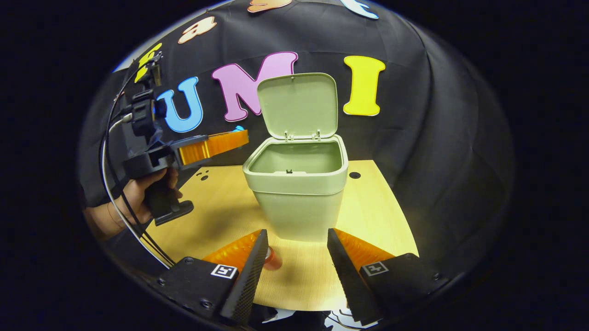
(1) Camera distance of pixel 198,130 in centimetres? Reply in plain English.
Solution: The distance between the camera and pixel 198,130 comes out to 62.6 cm.
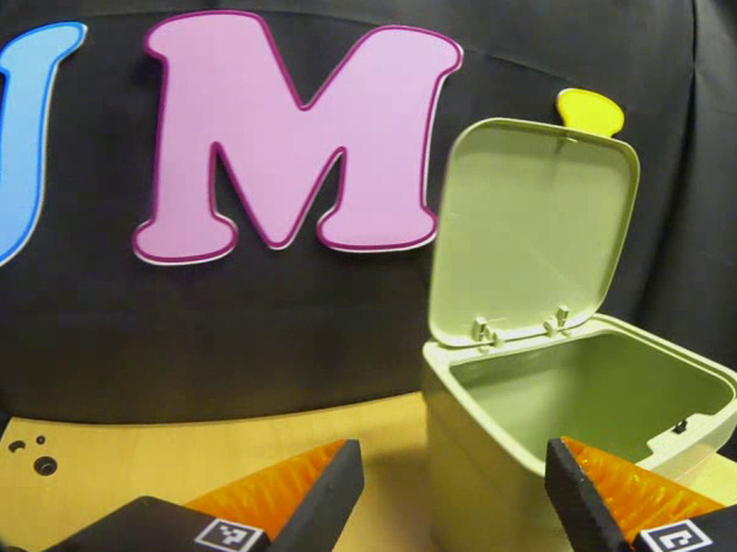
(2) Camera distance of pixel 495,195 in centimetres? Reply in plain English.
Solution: The distance between the camera and pixel 495,195 comes out to 26.8 cm.
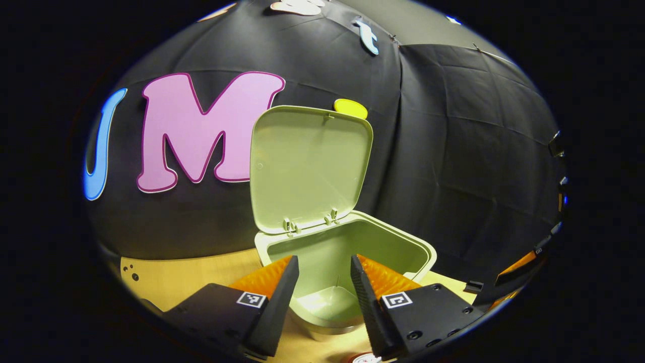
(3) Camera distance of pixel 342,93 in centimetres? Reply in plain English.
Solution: The distance between the camera and pixel 342,93 comes out to 44.4 cm.
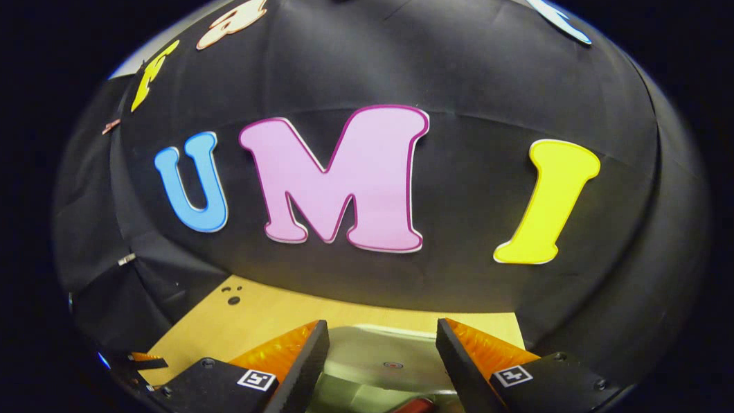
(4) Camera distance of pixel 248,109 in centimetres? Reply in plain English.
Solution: The distance between the camera and pixel 248,109 comes out to 35.6 cm.
